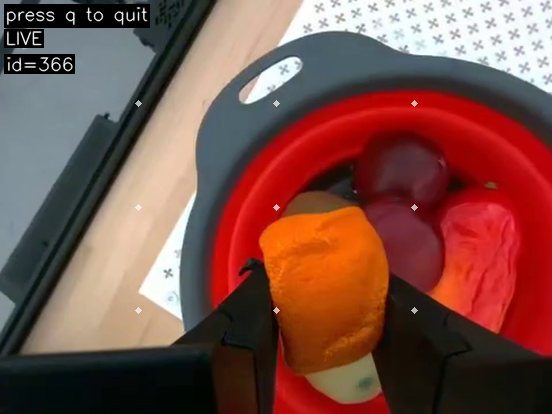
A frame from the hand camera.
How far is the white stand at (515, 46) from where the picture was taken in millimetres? 237
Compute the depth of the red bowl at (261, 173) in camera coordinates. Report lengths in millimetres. 195
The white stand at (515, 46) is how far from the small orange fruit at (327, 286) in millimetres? 243
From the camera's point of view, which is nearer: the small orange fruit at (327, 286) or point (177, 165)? small orange fruit at (327, 286)
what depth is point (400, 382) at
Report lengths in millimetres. 76
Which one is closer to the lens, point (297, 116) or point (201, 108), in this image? point (297, 116)
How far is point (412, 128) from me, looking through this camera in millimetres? 191
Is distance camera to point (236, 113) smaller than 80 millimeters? No
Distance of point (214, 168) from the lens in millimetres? 178
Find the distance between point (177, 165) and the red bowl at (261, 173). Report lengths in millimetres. 239
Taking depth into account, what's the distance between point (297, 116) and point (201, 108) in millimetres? 254
